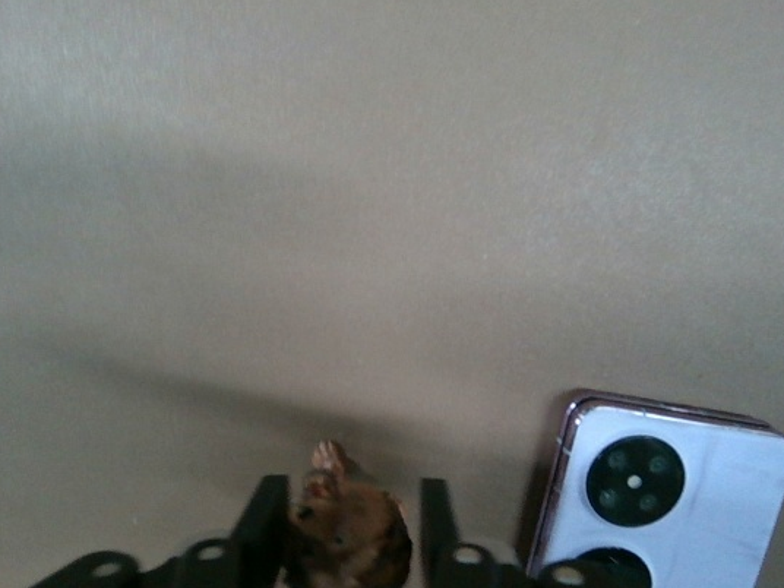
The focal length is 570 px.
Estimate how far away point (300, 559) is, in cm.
13.5
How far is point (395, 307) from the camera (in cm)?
18.5
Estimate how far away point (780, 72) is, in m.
0.170
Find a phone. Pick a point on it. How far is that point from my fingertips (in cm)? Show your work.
Where the fingertips would meet: at (353, 533), depth: about 16.4 cm
Phone: at (666, 492), depth: about 17.9 cm
Forward = object depth - fingertip depth = 17.9 - 16.4 = 1.5 cm
Right of the fingertips: about 9.9 cm
Down from the fingertips: about -0.7 cm
Total distance = sqrt(forward^2 + right^2 + down^2) = sqrt(1.5^2 + 9.9^2 + (-0.7)^2) = 10.0 cm
